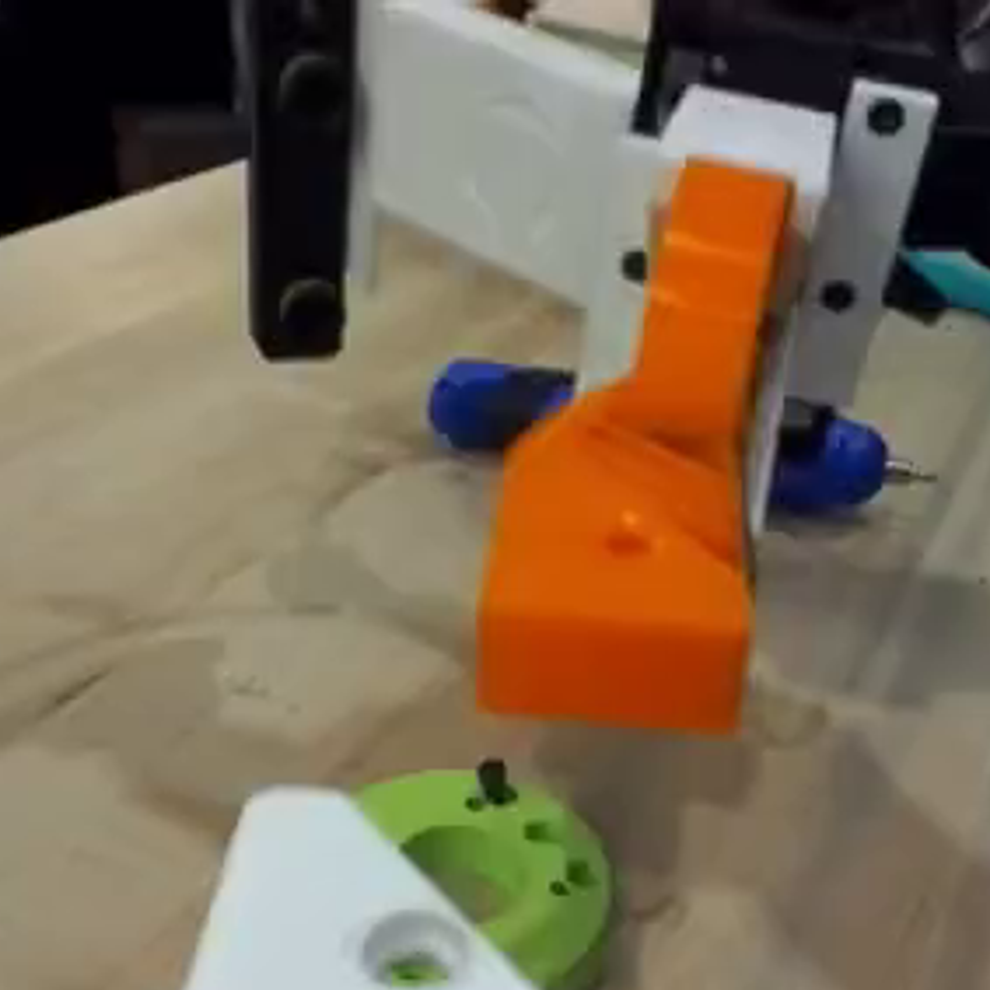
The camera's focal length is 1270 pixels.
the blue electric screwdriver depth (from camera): 22.6 in
